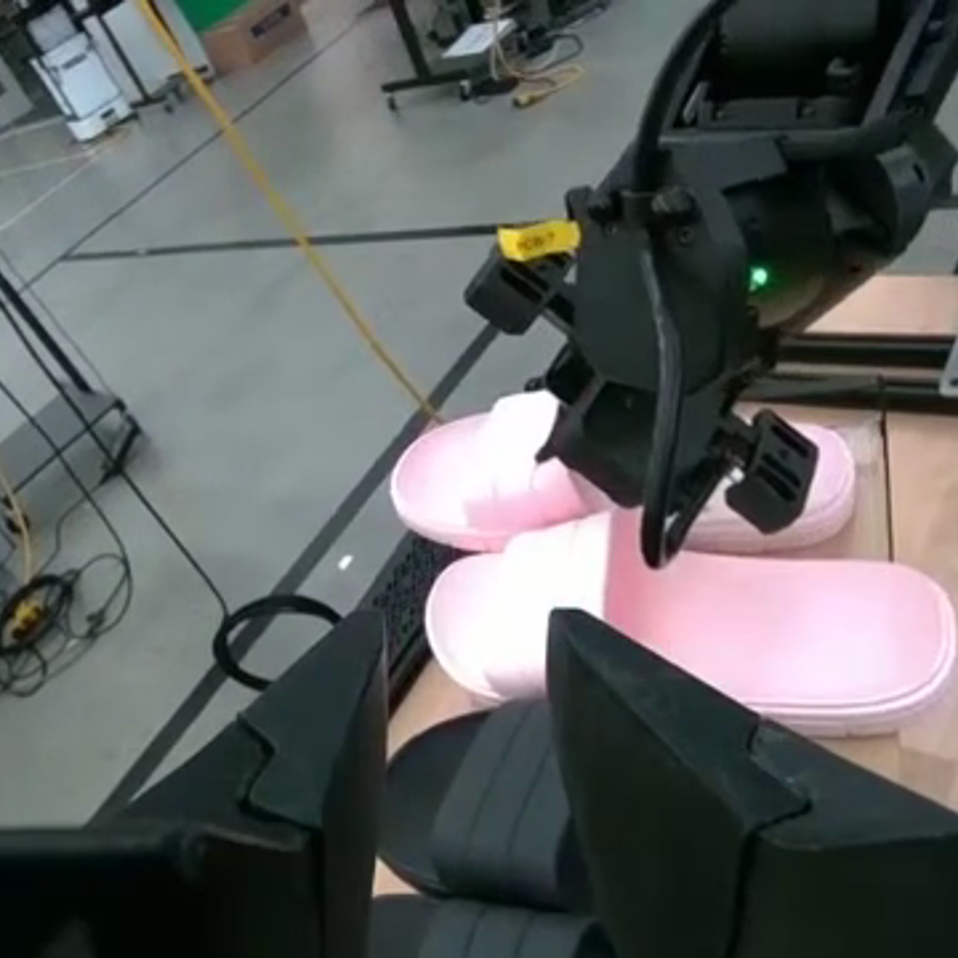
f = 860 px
[request] The inner pink slide at (815, 637) sits on which side of the fingers, left or right? Reply in plain English.
[reply] Compared with the jaws, the inner pink slide at (815, 637) is off to the right.
[request] Seen from my wrist camera, is the strap at (501, 842) above or below my line, and how far in millimeters? Reply in plain English.
[reply] From the hand camera's perspective, the strap at (501, 842) is offset from the gripper centerline by 187 mm down.
[request] Estimate how much forward motion is left before the fingertips draw even with the strap at (501, 842). Use millimeters. Reply in plain English.
[reply] In the gripper's forward direction, the gap from the tips to the strap at (501, 842) measures 169 mm.
[request] How far ahead along the tool axis is the inner pink slide at (815, 637) from the TCP in millimeters? Reply in plain English.
[reply] Counting only the direction the gripper points, the inner pink slide at (815, 637) is ahead of the jaw tips by 235 mm.
